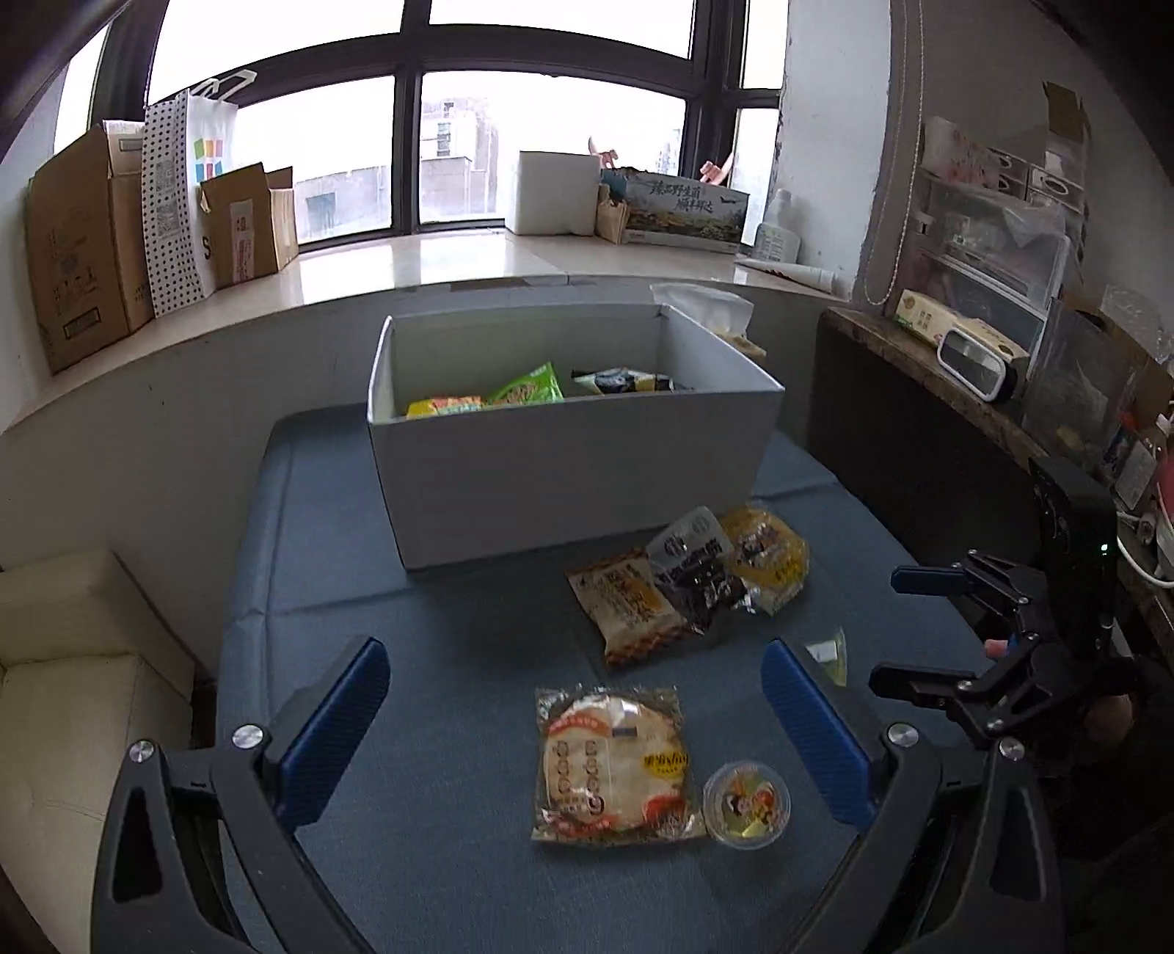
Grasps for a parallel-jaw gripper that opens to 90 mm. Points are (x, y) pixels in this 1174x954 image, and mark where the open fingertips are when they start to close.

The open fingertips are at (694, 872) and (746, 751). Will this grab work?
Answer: Yes

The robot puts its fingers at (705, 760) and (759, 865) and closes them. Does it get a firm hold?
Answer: Yes

